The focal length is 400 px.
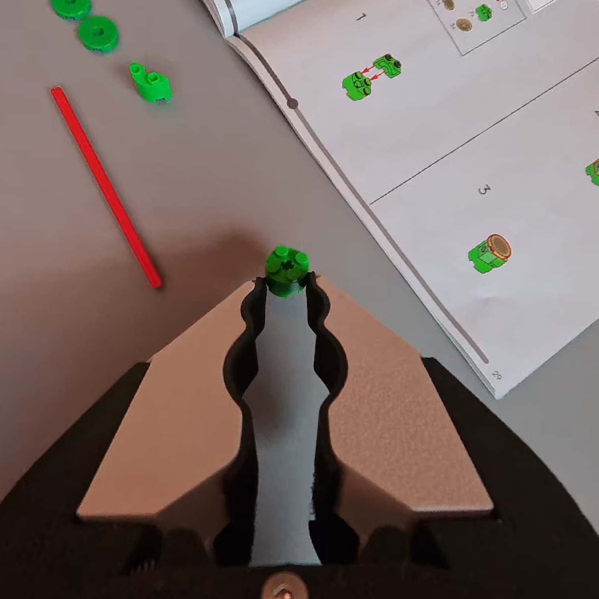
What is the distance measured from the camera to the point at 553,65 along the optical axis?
8.06 inches

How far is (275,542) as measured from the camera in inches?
5.52

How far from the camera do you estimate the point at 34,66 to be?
0.571 ft

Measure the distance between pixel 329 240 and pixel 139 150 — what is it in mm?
88

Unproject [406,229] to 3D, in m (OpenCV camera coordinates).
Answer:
(0.045, -0.029, 0.176)

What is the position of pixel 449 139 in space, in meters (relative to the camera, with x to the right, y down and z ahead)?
(0.067, -0.071, 0.188)

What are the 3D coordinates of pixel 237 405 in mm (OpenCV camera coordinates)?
(-13, 23, 83)

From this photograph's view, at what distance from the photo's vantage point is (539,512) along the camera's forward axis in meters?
0.063

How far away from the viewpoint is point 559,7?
0.212m

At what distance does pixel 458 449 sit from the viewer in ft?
0.240

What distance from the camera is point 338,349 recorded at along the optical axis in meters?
0.099

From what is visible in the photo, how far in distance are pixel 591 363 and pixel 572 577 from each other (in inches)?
5.67

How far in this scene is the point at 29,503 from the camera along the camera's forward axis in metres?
0.063

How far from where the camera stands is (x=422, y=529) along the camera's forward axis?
6.1 centimetres

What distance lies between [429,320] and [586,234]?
0.085m
